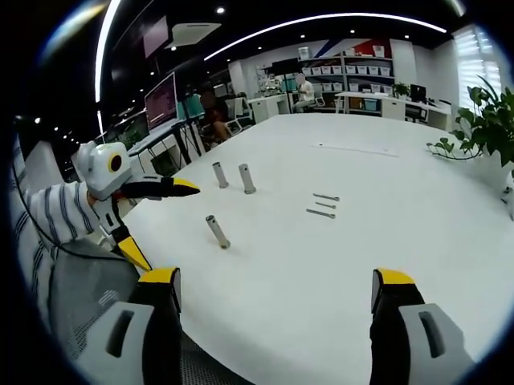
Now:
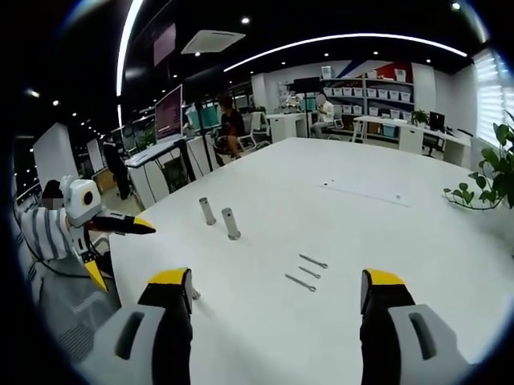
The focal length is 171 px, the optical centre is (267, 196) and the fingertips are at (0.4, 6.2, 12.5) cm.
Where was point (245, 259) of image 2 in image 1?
[265, 205]
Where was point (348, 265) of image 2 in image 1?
[356, 200]
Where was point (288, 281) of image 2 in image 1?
[309, 214]
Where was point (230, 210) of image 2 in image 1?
[246, 165]
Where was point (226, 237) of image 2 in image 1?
[242, 193]
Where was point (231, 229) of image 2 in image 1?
[247, 184]
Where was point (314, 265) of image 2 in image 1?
[328, 199]
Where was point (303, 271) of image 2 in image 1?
[320, 205]
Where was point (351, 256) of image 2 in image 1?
[355, 192]
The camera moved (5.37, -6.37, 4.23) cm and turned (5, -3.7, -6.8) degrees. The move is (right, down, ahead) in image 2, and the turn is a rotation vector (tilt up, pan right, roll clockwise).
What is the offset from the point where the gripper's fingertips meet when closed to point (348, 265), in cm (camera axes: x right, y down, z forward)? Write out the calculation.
Match in image 1: (356, 200)
Lens distortion: too large to triangulate
Depth by eye ≈ 23.6 cm
Right of the camera ≈ 13.1 cm
Down from the camera ≈ 11.2 cm
From the fingertips = (right, down, depth) − fingertips = (13.1, 11.2, 23.6) − (0.4, 6.2, 12.5) = (12.7, 5.0, 11.1) cm
Between the fingers? no
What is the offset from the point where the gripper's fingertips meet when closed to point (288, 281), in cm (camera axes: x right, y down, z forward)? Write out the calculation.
Match in image 1: (309, 214)
Lens distortion: too large to triangulate
Depth by eye ≈ 23.4 cm
Right of the camera ≈ 3.2 cm
Down from the camera ≈ 12.9 cm
From the fingertips = (right, down, depth) − fingertips = (3.2, 12.9, 23.4) − (0.4, 6.2, 12.5) = (2.8, 6.7, 10.9) cm
Between the fingers? no
